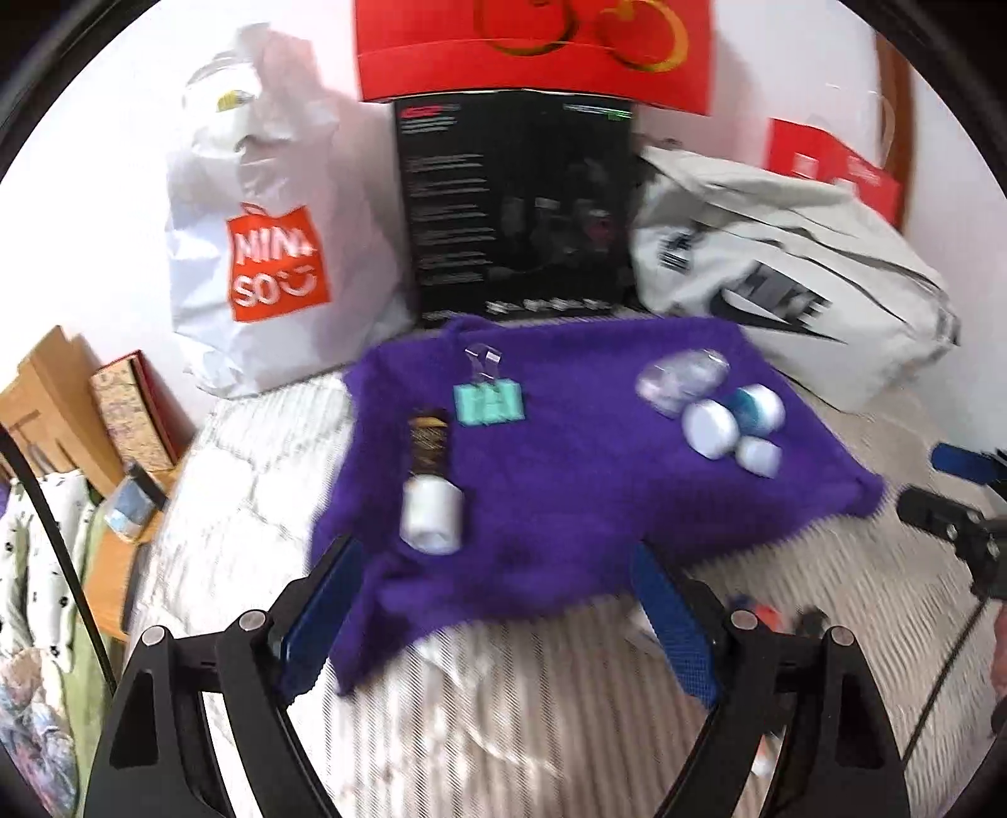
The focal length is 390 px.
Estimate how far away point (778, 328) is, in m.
0.278
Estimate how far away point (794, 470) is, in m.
0.226
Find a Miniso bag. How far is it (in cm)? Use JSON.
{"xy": [284, 274], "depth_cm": 22.9}
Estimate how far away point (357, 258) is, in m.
0.269
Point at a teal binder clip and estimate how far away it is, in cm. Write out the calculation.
Location: (488, 401)
Opposite edges: (454, 387), (515, 381)
Size in the image = √((515 - 454)² + (387 - 381)²) = 61 px
Actual size ≈ 4.2 cm
Distance from the camera = focal length · actual size / size in the image = 390 · 4.2 / 61 = 26.9 cm
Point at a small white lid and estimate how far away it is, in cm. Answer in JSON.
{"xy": [708, 424], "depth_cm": 22.9}
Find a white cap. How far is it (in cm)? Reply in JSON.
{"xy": [756, 455], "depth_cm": 21.7}
